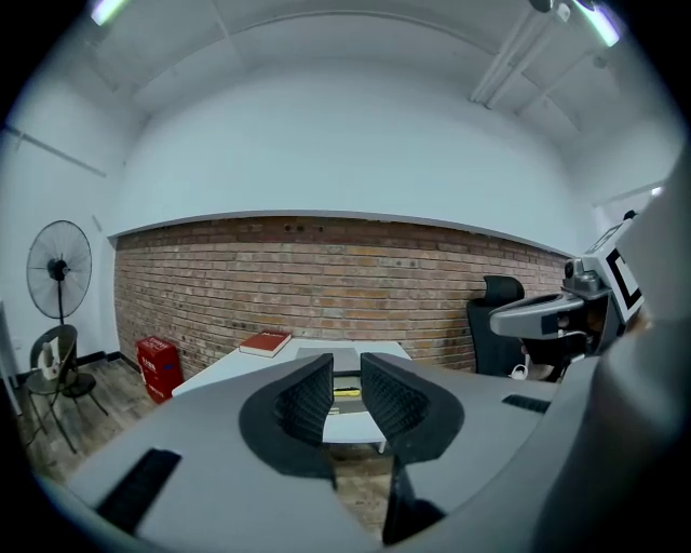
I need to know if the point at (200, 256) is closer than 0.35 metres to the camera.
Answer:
No
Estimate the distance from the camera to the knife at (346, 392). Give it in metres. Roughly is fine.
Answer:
0.41
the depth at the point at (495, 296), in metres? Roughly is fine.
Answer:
0.70
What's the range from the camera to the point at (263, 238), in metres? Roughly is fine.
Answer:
0.86
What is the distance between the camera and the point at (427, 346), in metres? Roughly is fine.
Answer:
0.85
